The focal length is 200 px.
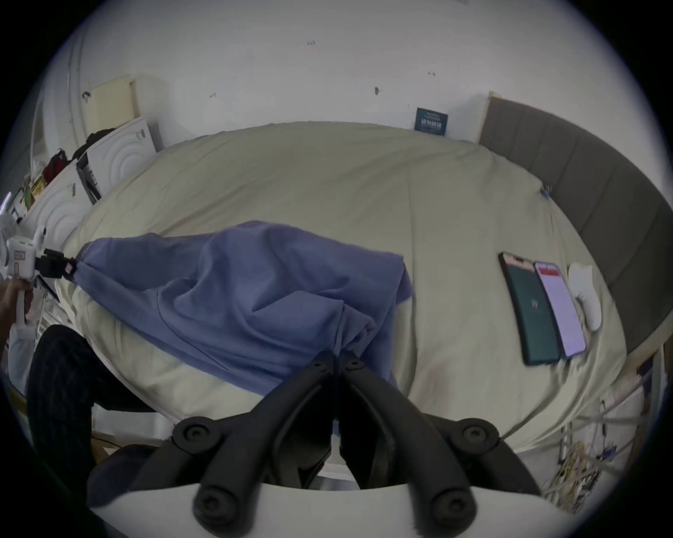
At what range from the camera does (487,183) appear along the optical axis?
359 mm

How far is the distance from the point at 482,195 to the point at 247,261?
0.437 meters

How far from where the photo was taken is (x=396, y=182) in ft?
1.094

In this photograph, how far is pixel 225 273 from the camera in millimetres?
156

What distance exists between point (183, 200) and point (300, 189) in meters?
0.260

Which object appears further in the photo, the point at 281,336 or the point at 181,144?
the point at 181,144

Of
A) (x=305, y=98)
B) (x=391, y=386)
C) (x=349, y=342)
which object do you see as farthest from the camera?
(x=305, y=98)

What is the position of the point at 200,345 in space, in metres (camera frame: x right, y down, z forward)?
(-0.113, 0.064, 0.133)

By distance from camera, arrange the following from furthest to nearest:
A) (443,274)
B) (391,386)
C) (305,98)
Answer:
(305,98) → (443,274) → (391,386)

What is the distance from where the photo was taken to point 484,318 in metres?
0.170

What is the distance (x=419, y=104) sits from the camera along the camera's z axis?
0.745 m

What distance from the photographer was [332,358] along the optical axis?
0.326 ft

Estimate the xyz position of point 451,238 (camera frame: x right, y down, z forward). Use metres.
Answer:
(0.158, -0.043, 0.243)

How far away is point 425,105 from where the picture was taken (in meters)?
0.739

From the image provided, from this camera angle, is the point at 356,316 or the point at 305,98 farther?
the point at 305,98

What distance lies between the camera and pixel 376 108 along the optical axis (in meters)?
0.806

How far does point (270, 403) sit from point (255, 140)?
76.6 cm

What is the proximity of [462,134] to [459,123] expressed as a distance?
0.068m

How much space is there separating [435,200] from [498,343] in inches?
9.64

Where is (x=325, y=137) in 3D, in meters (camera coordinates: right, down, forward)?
(-0.035, -0.420, 0.546)

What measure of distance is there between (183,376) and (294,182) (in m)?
0.335

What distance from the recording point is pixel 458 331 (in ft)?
0.533

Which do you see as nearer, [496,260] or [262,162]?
[496,260]
